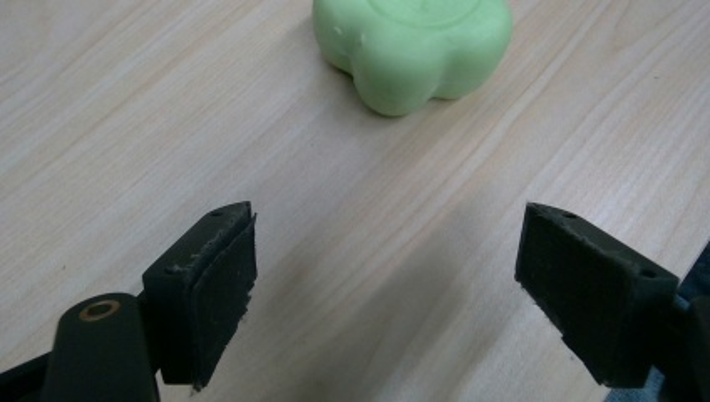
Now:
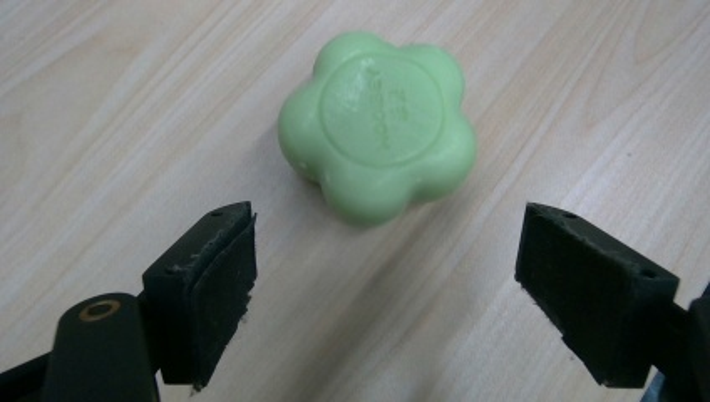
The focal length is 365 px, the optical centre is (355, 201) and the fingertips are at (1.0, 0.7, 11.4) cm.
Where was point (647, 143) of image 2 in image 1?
[674, 68]
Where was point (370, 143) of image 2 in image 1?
[409, 5]
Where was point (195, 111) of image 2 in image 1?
[225, 2]
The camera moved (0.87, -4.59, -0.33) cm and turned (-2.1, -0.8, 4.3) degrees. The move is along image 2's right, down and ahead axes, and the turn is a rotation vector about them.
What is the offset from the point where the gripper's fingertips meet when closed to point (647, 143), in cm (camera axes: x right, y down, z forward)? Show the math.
In image 1: (674, 68)
Lens distortion: small
Corrected for the turn = (674, 68) rotated by (2.1, 0.8, -4.3) degrees = (676, 26)
Disparity in y = 26 - 143 = -117 px
Pixels from centre = 26 - 201 = -175 px
Depth = (focal length * move down - pixels from centre * move ahead) / disparity = (365 * (-4.59) - (-175) * (-0.33)) / (-117) = (-1675.35 - 57.75) / (-117) = -1733.1 / (-117) = 14.8 cm
Right of the camera ~ 12.0 cm
Down from the camera ~ -2.4 cm
Offset = (right, down, depth) - fingertips = (12.0, -2.4, 14.8) - (1.0, 0.7, 11.4) = (11.0, -3.1, 3.4) cm
Between the fingers? no
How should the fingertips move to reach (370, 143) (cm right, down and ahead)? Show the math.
In image 1: (409, 5)
Lens distortion: small
Corrected for the turn = (409, 5) rotated by (2.1, 0.8, -4.3) degrees = (400, -17)
Disparity in y = -17 - 143 = -160 px
Pixels from centre = -17 - 201 = -218 px
Depth = (focal length * move down - pixels from centre * move ahead) / disparity = (365 * (-4.59) - (-218) * (-0.33)) / (-160) = (-1675.35 - 71.94) / (-160) = -1747.29 / (-160) = 10.9 cm
Right of the camera = (x - centre x) * depth / focal length = (370 - 355) * 10.9 / 365 = 0.4 cm
Down from the camera = (y - centre y) * depth / focal length = (143 - 201) * 10.9 / 365 = -1.7 cm
Offset = (right, down, depth) - fingertips = (0.4, -1.7, 10.9) - (1.0, 0.7, 11.4) = (-0.6, -2.4, -0.5) cm
Between the fingers? no
